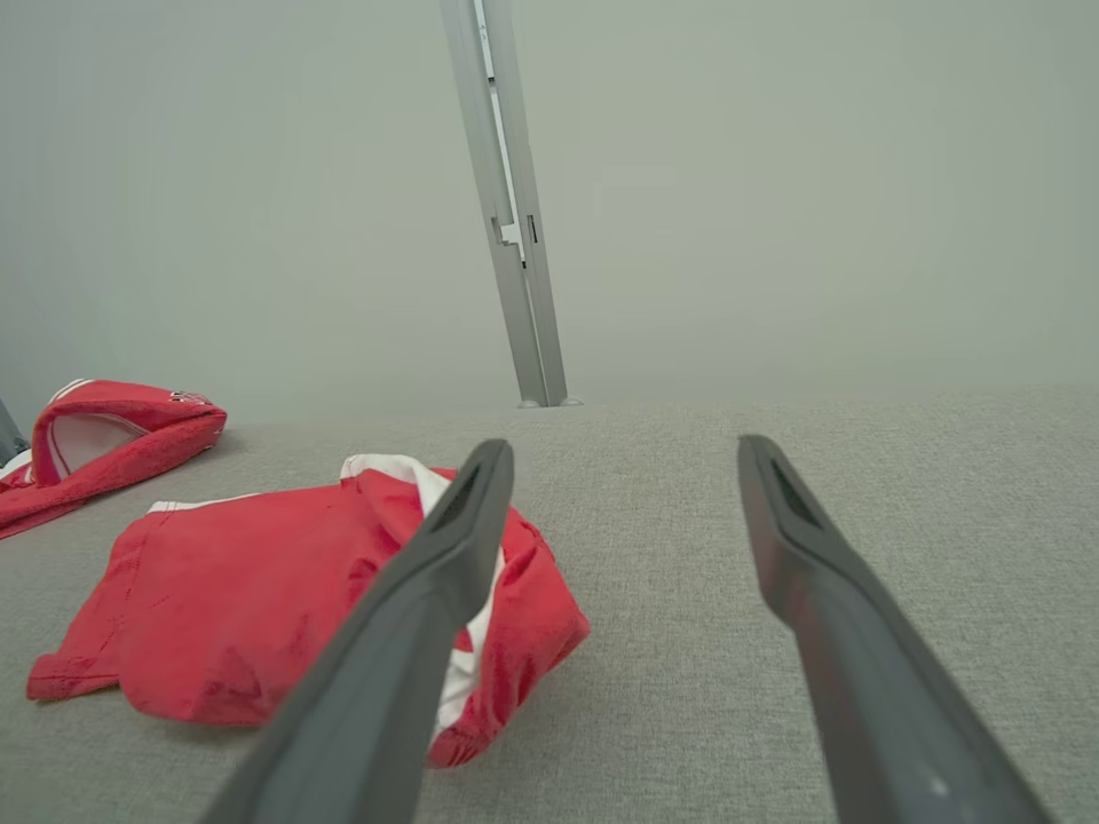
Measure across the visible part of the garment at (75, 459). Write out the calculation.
Physical size ≈ 8.0 cm
Endpoints: (51, 402), (91, 496)
Size in the image = sqrt((91 - 51)^2 + (496 - 402)^2) = 102 px
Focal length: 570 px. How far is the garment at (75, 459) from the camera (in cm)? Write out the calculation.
Distance from the camera = focal length * physical size / size in the image = 570 * 8.0 / 102 = 44.7 cm
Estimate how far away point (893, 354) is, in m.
0.746
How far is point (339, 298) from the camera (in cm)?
81.9
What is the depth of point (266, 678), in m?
0.215
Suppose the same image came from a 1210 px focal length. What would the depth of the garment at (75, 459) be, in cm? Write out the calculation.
Distance from the camera = focal length * physical size / size in the image = 1210 * 8.0 / 102 = 94.9 cm
